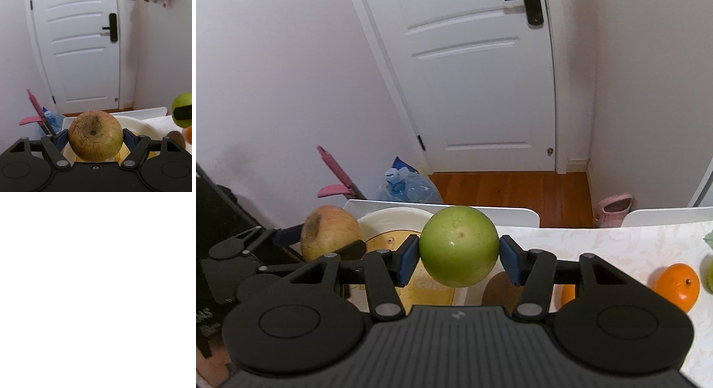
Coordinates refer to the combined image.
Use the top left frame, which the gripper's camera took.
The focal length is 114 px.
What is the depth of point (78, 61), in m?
1.033
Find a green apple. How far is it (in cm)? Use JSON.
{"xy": [185, 100], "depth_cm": 13.1}
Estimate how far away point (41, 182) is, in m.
0.041
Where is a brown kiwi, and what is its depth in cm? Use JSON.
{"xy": [176, 137], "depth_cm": 19.4}
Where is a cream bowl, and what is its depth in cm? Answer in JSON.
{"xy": [139, 125], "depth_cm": 24.5}
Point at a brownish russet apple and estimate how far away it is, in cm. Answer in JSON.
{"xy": [95, 135], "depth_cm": 11.9}
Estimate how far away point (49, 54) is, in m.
0.952
